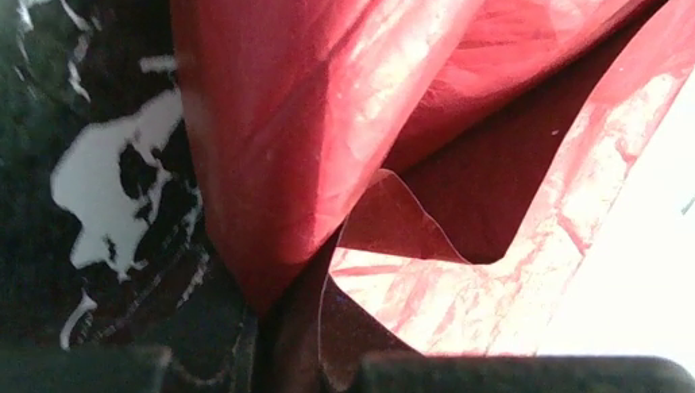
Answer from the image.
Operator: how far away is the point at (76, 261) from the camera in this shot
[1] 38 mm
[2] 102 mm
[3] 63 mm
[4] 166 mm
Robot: [2] 102 mm
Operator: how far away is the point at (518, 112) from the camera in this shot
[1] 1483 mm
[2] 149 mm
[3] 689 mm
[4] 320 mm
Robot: [2] 149 mm
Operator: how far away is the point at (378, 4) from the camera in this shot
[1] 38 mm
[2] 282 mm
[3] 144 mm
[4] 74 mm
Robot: [4] 74 mm
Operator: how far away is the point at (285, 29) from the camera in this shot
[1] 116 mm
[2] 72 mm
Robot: [2] 72 mm
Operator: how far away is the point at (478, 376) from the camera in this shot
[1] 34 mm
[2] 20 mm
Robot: [1] 34 mm
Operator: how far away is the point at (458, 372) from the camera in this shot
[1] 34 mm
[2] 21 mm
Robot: [1] 34 mm
